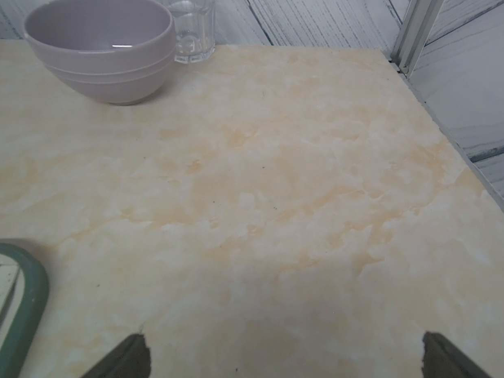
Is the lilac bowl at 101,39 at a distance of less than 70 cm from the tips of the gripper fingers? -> Yep.
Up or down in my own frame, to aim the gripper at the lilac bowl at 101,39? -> Up.
